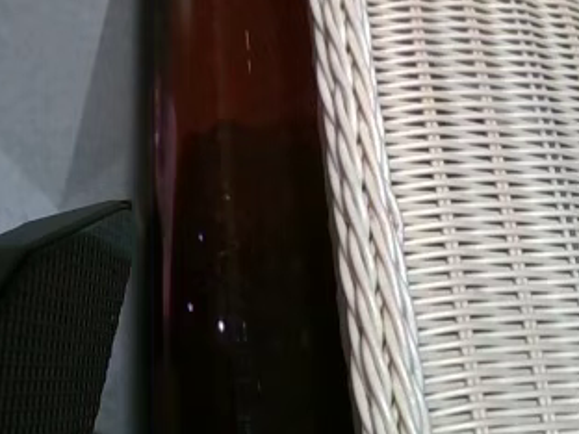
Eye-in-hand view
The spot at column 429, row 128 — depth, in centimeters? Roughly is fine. Approximately 26 centimeters.
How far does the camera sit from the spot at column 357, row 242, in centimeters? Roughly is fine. Close to 18 centimeters.
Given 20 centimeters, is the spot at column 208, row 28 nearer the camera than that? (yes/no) no
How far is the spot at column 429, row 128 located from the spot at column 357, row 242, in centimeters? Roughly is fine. Around 10 centimeters, point to point.
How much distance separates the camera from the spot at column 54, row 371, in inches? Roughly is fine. It's 4 inches away.
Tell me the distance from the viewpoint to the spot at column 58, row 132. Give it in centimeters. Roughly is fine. It's roughly 61 centimeters from the lens.
